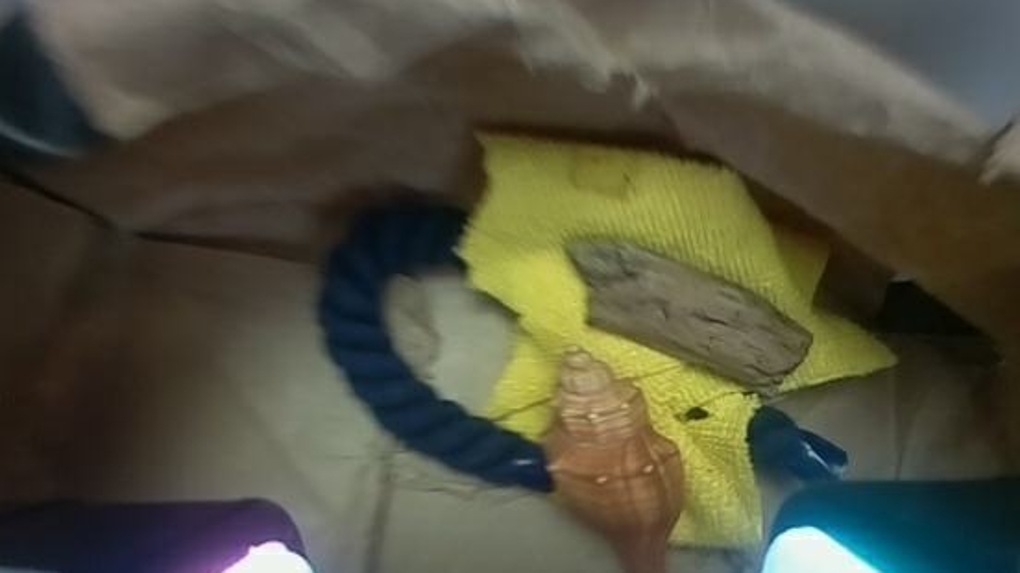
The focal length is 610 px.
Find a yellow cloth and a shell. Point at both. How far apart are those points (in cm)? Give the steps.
Yellow cloth: at (649, 235), depth: about 15.4 cm
Shell: at (616, 463), depth: about 14.6 cm
Difference in the image plane: about 5.6 cm
Depth difference = 15.4 - 14.6 = 0.8 cm
Distance = sqrt(difference in the image plane^2 + depth difference^2) = sqrt(5.6^2 + 0.8^2) = 5.7 cm
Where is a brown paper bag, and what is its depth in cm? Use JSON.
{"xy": [235, 80], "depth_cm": 9.2}
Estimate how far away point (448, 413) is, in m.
0.164
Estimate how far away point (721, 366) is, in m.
0.154
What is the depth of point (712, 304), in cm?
14.9
